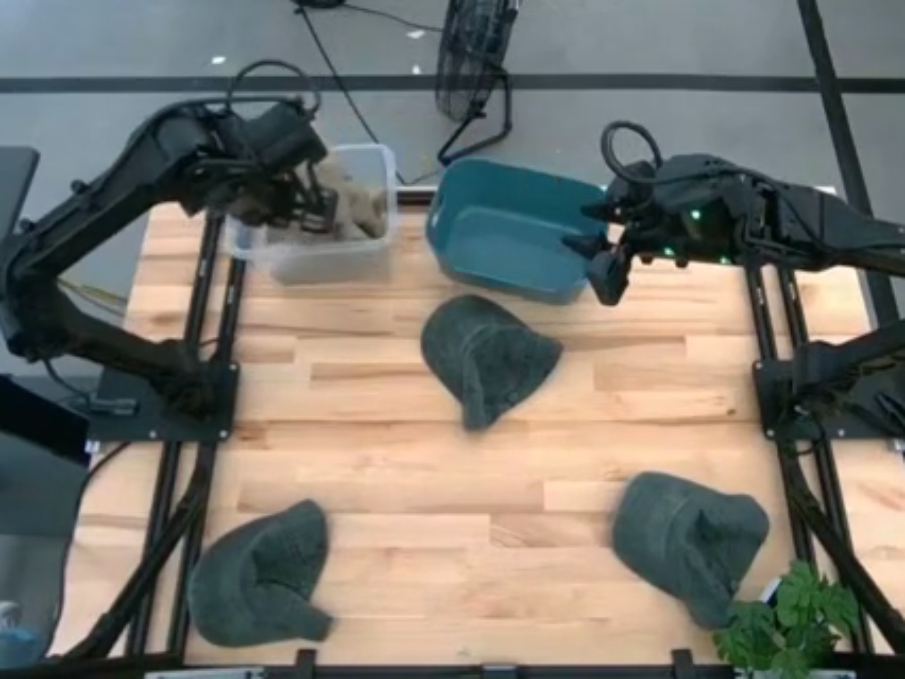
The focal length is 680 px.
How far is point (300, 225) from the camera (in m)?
0.780
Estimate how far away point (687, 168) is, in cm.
62.1
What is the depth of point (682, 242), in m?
0.686
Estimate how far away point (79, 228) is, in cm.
61.3
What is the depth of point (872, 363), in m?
0.832
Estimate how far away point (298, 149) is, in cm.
67.9
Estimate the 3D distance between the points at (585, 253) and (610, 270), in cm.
8.1
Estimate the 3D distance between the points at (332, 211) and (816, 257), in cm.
51.4
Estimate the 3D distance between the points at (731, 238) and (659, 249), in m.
0.080
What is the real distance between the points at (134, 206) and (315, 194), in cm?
20.2
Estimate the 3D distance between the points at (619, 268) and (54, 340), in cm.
57.9
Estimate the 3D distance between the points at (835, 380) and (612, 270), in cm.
40.1
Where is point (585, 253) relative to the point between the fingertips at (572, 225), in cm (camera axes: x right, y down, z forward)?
1.0, 3.5, -3.5
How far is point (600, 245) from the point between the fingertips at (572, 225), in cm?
8.5
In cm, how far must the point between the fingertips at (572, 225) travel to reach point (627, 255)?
10.3
